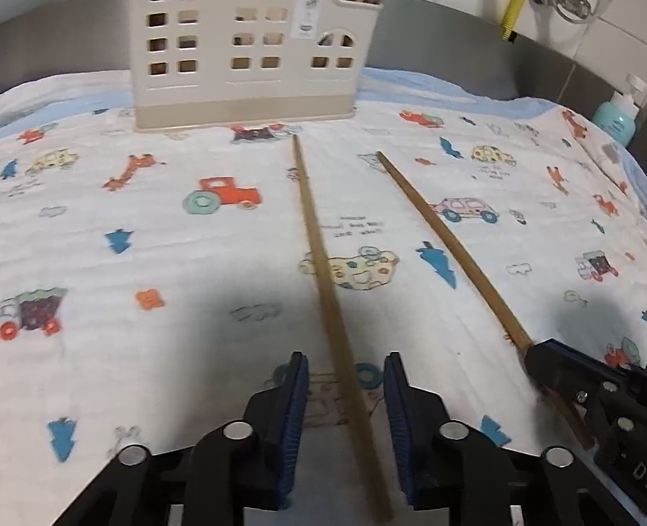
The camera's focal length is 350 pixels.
**Question:** Report the depth value at the spot at (x=605, y=143). Reply in plain English.
**Answer:** Estimated at 35.8 cm.

**Question:** Is it the spot at (x=470, y=98) or the holder at (x=243, y=45) that's closer to the camera? Reply in plain English.
**Answer:** That's the holder at (x=243, y=45).

**Question:** am i right that the spot at (x=516, y=27) is further from camera than the spot at (x=459, y=181)
Write 1 for yes and 0 for no.
**Answer:** 1

**Question:** Please tell me the depth of the spot at (x=404, y=391) as seen from the camera. Reply in plain English.
**Answer:** 9.2 cm, roughly.

